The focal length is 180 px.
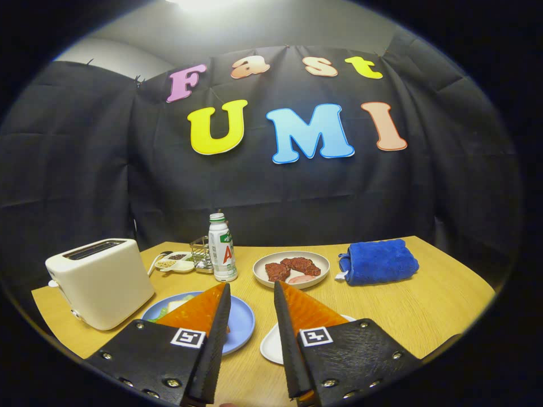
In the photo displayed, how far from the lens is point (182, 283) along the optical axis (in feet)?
1.35

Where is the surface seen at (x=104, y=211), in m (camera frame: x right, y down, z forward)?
(-0.858, 0.041, 0.640)

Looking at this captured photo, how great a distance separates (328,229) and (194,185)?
63.3 cm

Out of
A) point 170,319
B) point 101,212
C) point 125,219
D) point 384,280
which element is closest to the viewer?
point 170,319

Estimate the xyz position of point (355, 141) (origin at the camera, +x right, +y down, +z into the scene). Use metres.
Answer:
(0.357, -0.297, 0.660)

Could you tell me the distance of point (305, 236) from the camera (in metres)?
0.74

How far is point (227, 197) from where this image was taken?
0.77 m

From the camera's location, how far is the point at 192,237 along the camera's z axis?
0.81 meters

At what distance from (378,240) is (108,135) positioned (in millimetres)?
1492

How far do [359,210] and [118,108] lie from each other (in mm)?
1447

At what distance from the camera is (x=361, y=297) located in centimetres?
31.3

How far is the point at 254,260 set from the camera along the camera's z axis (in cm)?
58.4

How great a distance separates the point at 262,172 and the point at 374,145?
0.51 metres

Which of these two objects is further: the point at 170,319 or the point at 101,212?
the point at 101,212

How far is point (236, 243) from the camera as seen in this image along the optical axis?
0.78m

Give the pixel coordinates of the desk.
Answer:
(393, 305)

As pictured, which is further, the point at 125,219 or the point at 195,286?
the point at 125,219

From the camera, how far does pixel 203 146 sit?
2.566 feet
